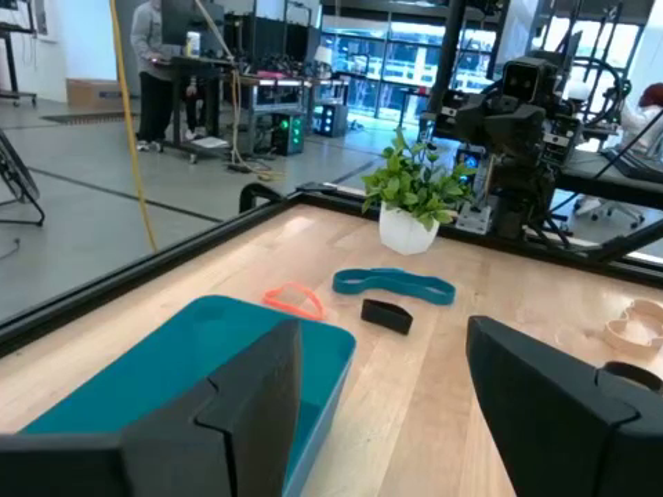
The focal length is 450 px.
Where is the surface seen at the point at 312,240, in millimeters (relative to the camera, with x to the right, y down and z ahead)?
(-27, -11, 646)

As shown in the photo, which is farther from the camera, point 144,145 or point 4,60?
point 4,60

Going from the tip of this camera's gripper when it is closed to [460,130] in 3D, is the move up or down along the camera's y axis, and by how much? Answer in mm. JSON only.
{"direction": "up", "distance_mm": 166}

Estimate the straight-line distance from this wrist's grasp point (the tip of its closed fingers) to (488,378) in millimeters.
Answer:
27

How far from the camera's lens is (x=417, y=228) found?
2.026 feet

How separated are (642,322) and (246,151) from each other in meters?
4.51

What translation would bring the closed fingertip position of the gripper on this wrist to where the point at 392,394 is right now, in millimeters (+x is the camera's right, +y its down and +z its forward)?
(37, 98, 251)

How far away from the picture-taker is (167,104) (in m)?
4.33

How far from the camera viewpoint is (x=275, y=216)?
0.73m

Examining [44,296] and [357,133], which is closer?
[44,296]

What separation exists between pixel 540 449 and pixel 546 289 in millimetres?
574

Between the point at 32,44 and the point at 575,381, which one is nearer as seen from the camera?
the point at 575,381

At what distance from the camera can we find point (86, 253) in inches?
92.66

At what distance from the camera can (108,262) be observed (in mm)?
2290

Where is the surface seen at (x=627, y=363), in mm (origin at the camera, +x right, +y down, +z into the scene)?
(284, 111, 419)

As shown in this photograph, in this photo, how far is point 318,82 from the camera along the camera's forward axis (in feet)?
14.45

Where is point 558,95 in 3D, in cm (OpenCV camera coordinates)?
(29.1, -19.6, 56.6)

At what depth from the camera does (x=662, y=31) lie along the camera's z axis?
373.2 cm

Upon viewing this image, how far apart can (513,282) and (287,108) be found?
4.31 metres

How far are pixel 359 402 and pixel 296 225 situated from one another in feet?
1.29

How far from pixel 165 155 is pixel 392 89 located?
2.37m

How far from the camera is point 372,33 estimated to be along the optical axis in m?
4.35

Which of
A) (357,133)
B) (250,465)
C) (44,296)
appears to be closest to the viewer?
(250,465)

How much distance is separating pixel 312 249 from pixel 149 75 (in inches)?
164.02

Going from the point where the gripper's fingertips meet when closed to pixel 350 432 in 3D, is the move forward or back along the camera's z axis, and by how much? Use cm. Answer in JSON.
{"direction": "forward", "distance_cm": 20.6}

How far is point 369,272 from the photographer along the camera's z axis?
1.803ft

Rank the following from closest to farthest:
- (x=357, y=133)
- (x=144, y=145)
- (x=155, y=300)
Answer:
(x=155, y=300), (x=144, y=145), (x=357, y=133)
